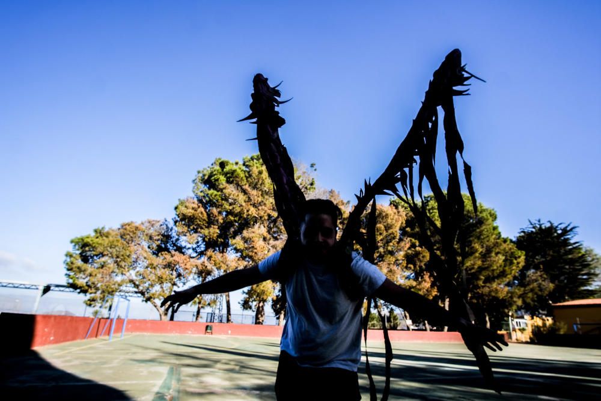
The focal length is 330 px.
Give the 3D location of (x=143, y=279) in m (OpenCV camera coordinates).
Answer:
(-11.13, 5.57, 23.39)

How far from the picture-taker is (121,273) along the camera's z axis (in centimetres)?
2398

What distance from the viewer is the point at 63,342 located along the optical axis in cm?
1226

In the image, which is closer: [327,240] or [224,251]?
[327,240]

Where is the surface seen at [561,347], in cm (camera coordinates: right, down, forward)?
(1599, 904, 2028)

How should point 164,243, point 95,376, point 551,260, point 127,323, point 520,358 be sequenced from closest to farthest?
point 95,376 → point 520,358 → point 127,323 → point 164,243 → point 551,260

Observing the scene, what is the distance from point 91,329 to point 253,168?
49.1 ft

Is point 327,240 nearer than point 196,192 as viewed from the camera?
Yes

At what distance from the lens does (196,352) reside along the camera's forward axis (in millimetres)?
10414

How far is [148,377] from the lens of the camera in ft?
18.5

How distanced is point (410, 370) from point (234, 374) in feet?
14.0

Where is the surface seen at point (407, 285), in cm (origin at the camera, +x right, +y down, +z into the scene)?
(840, 672, 2603)

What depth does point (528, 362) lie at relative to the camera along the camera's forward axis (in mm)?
10555

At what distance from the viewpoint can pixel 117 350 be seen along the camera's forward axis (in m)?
10.1

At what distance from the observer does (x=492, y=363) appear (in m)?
10.2

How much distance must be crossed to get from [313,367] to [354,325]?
0.27 meters

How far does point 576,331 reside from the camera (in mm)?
25281

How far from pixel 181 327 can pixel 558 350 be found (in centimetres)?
2314

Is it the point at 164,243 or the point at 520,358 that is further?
the point at 164,243

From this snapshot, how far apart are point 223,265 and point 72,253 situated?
37.8 feet

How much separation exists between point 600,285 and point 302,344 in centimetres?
5600

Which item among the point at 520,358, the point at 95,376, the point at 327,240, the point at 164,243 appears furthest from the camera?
the point at 164,243

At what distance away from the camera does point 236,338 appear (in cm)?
2117
